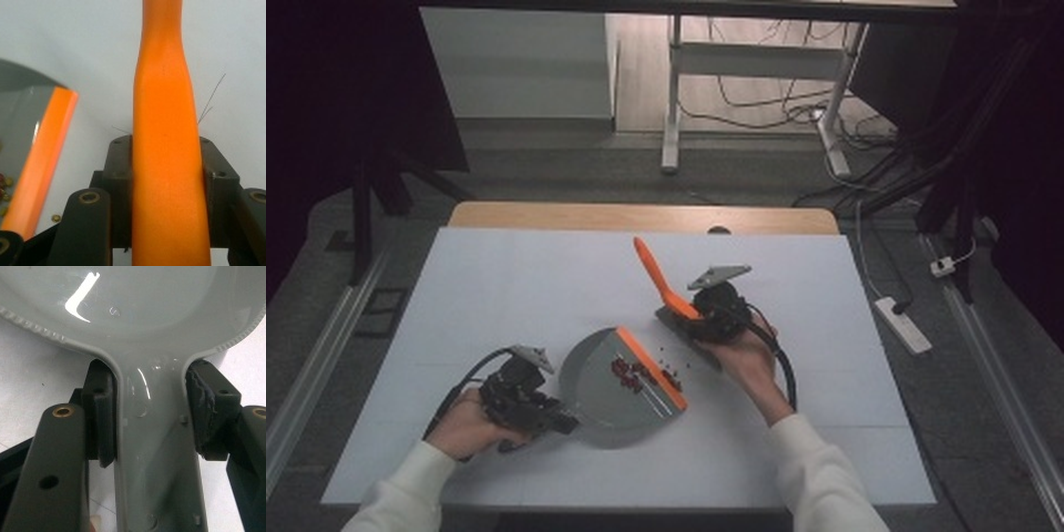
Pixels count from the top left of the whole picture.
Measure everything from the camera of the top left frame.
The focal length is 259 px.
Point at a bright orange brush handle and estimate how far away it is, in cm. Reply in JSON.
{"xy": [168, 172], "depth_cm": 8.4}
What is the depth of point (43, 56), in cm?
20.6
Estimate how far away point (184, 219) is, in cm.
7.7
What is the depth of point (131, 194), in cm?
8.1
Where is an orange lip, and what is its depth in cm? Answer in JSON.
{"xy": [40, 160], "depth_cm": 15.7}
